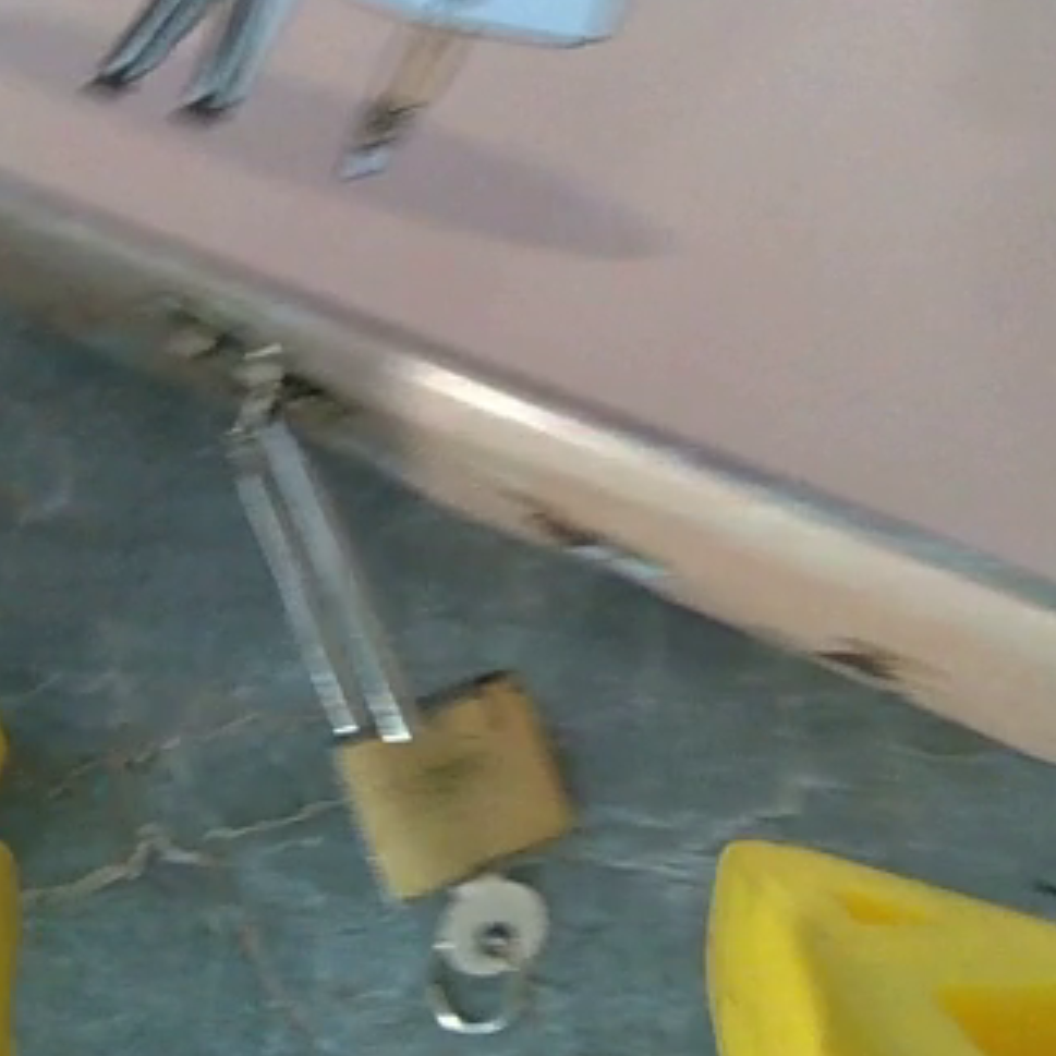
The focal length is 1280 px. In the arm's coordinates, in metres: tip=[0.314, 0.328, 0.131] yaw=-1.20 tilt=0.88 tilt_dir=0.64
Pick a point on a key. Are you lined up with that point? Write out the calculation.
Key: pixel (482, 936)
Spot straight below the gripper: (601, 923)
Gap right in the image: about -0.019 m
Gap up in the image: about -0.001 m
Image right, in the arm's axes = (cos(yaw), sin(yaw)) = (cos(-1.20), sin(-1.20)) = (0.362, -0.932)
Image up, in the arm's axes = (-sin(yaw), cos(yaw)) = (0.932, 0.362)
Move = gap right * image right + gap up * image up = -0.019 * (0.362, -0.932) + (-0.001) * (0.932, 0.362) = (-0.008, 0.017) m
New position = tip + move = (0.314, 0.328) + (-0.008, 0.017) = (0.306, 0.345) m
Length of the move = sqrt((-0.008)^2 + 0.017^2) = 0.019 m
Lined up (within 0.02 m)? 0.019 < 0.02, so yes
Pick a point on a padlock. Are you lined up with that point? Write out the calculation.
Padlock: pixel (449, 783)
Spot straight below the gripper: (601, 923)
Gap right in the image: about -0.019 m
Gap up in the image: about 0.019 m
Image right, in the arm's axes = (cos(yaw), sin(yaw)) = (cos(-1.20), sin(-1.20)) = (0.362, -0.932)
Image up, in the arm's axes = (-sin(yaw), cos(yaw)) = (0.932, 0.362)
Move = gap right * image right + gap up * image up = -0.019 * (0.362, -0.932) + 0.019 * (0.932, 0.362) = (0.011, 0.025) m
New position = tip + move = (0.314, 0.328) + (0.011, 0.025) = (0.325, 0.353) m
Length of the move = sqrt(0.011^2 + 0.025^2) = 0.027 m
Lined up (within 0.02 m)? 0.027 >= 0.02, so no
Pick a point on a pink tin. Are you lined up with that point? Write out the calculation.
Pink tin: pixel (939, 207)
Spot straight below the gripper: (601, 923)
Gap right in the image: about 0.051 m
Gap up in the image: about 0.066 m
Image right, in the arm's axes = (cos(yaw), sin(yaw)) = (cos(-1.20), sin(-1.20)) = (0.362, -0.932)
Image up, in the arm's axes = (-sin(yaw), cos(yaw)) = (0.932, 0.362)
Move = gap right * image right + gap up * image up = 0.051 * (0.362, -0.932) + 0.066 * (0.932, 0.362) = (0.080, -0.024) m
New position = tip + move = (0.314, 0.328) + (0.080, -0.024) = (0.394, 0.304) m
Length of the move = sqrt(0.080^2 + (-0.024)^2) = 0.084 m
Lined up (within 0.02 m)? 0.084 >= 0.02, so no
